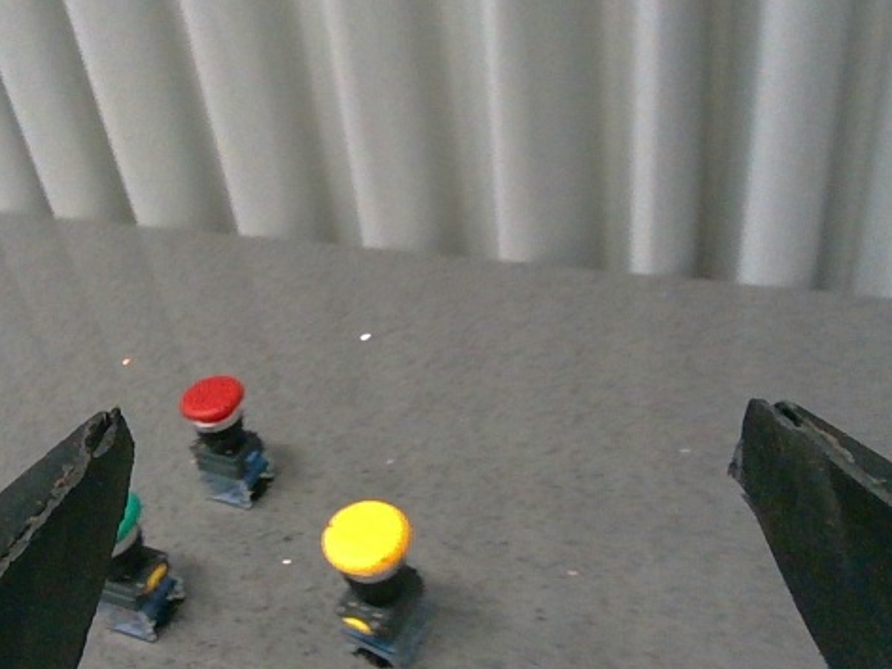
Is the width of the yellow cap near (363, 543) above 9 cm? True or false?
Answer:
false
